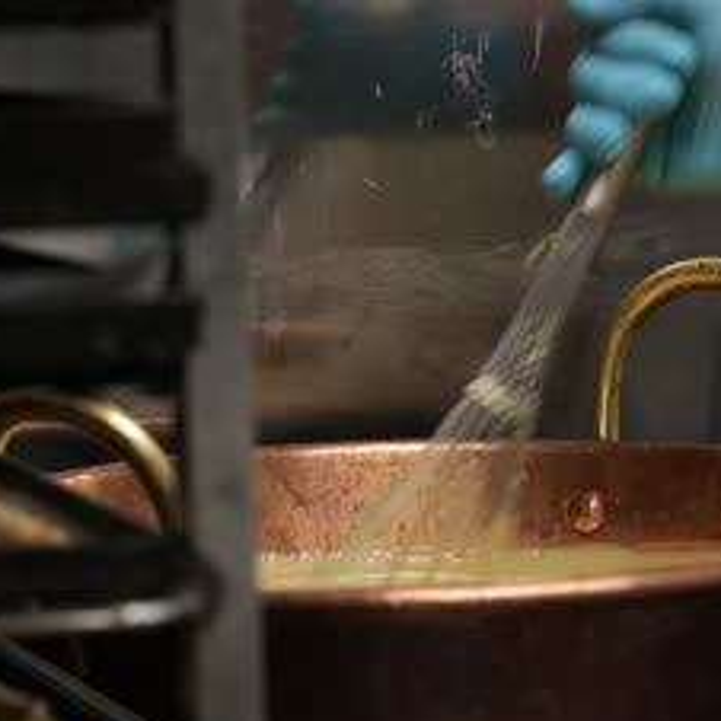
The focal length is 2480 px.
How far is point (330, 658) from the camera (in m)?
1.058
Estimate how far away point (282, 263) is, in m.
1.558
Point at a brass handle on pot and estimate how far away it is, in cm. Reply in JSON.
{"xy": [690, 285], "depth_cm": 137.1}
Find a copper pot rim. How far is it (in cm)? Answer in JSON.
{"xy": [617, 582], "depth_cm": 104.6}
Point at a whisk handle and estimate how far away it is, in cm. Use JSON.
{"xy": [614, 180], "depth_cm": 128.5}
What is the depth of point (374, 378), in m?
1.572
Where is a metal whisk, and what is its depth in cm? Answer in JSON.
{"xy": [492, 406], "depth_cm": 134.1}
